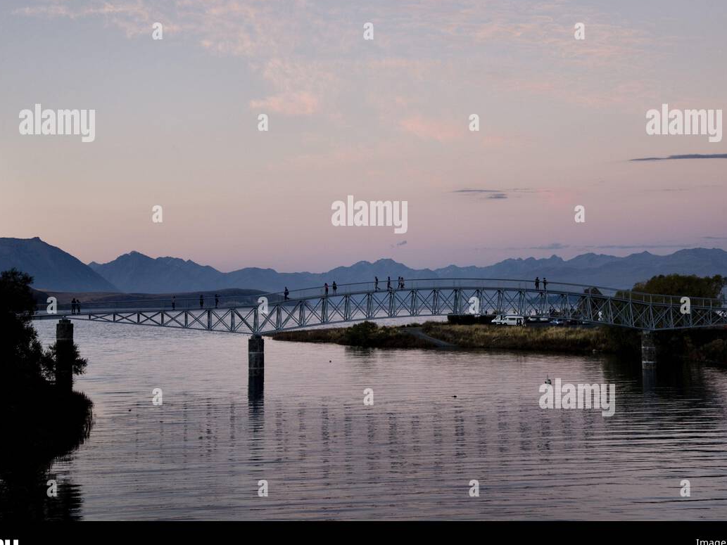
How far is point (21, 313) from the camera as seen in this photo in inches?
2791

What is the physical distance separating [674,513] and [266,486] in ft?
59.5

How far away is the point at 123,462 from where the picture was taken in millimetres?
47233

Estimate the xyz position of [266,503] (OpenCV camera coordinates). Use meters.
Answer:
(-4.20, 9.98, 37.21)

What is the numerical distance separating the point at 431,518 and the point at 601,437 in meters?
25.7

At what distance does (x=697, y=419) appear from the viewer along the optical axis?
209ft

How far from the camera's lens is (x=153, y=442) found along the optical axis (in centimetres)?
5415

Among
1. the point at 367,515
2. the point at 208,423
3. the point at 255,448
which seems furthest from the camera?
the point at 208,423

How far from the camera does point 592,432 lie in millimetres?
58863

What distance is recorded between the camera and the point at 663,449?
51302mm

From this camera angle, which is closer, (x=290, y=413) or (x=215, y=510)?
(x=215, y=510)

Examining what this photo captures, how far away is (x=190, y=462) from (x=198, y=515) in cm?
1298

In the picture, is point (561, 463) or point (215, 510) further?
point (561, 463)

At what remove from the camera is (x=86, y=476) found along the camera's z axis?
42.6 meters

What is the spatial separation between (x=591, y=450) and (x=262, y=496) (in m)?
22.2

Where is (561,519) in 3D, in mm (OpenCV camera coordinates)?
(7891, 9816, 34123)

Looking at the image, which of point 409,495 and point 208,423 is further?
point 208,423

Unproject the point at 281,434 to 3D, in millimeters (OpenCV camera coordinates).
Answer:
(-5557, 11016, 58420)

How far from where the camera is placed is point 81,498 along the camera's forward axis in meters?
37.5

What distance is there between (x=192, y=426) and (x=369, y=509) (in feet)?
94.6

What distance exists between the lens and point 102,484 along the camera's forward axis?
40776 millimetres

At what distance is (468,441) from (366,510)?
65.4 ft

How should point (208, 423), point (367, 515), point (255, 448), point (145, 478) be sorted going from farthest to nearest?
point (208, 423)
point (255, 448)
point (145, 478)
point (367, 515)
